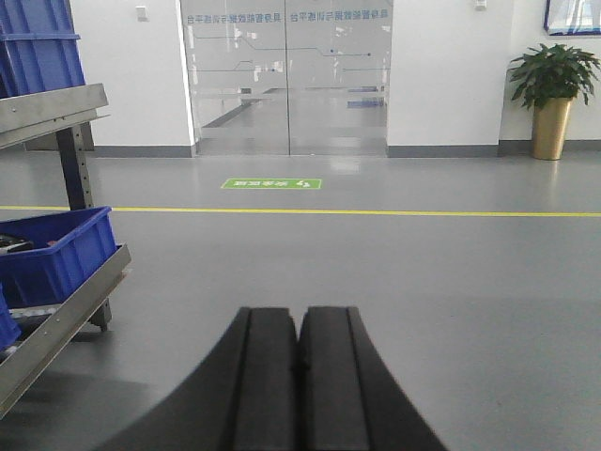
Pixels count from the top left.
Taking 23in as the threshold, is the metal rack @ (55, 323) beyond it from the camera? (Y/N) Y
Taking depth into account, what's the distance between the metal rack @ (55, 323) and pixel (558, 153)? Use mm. 3892mm
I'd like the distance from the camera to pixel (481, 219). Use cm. 263.2cm
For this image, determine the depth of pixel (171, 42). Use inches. 151.7in
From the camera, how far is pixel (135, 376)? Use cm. 147.4cm
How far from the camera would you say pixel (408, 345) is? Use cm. 158.9cm
